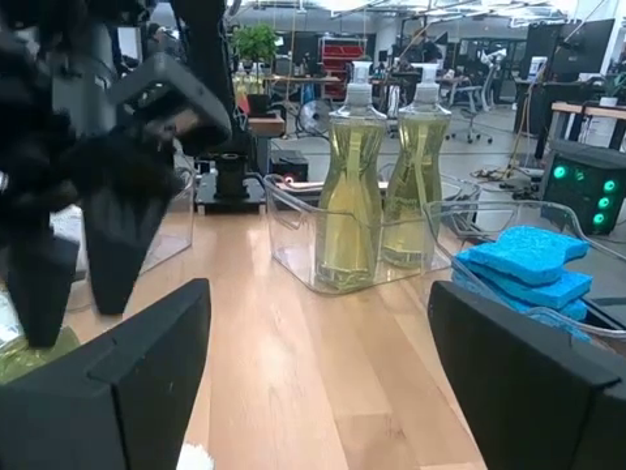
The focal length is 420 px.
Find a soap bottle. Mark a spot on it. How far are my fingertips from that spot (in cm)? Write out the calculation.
Where the fingertips would meet: at (320, 308), depth ≈ 10.9 cm
Soap bottle: at (347, 248), depth ≈ 49.4 cm
Ahead = object depth - fingertip depth = 49.4 - 10.9 = 38.5 cm
Right of the fingertips ≈ 6.8 cm
Down from the fingertips ≈ -0.4 cm
Straight-line distance = √(ahead² + right² + down²) = √(38.5² + 6.8² + (-0.4)²) = 39.1 cm
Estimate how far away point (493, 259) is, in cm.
39.2
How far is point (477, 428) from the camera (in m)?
0.086
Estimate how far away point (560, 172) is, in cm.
297.4
